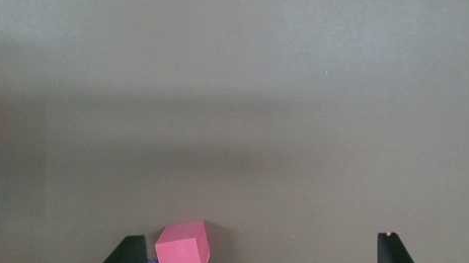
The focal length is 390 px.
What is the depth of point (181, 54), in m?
0.580
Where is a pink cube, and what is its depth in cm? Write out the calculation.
Position in the image: (181, 244)
Opposite edges: (157, 256), (207, 247)
Size in the image = √((207 − 157)² + (256 − 247)²) = 51 px
Actual size ≈ 7.2 cm
Distance from the camera = focal length × actual size ÷ size in the image = 390 × 7.2 ÷ 51 = 55.1 cm
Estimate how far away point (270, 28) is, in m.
0.576
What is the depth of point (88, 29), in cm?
57.7
